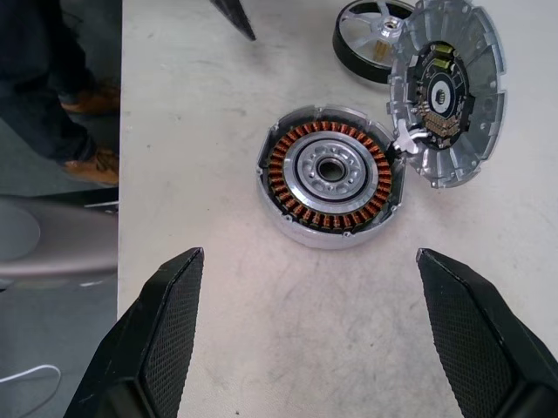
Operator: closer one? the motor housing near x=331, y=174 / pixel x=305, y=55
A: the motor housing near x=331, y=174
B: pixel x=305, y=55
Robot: A
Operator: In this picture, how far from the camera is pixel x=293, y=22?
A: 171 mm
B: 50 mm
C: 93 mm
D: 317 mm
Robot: D
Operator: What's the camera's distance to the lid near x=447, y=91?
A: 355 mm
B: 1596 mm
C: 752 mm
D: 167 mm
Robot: D
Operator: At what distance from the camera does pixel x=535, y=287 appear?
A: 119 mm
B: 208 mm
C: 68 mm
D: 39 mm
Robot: B
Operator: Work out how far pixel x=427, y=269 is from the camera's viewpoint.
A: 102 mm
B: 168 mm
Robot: A
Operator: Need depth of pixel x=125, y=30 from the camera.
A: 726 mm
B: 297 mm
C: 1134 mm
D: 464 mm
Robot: B
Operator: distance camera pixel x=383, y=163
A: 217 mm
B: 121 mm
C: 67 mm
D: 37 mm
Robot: A
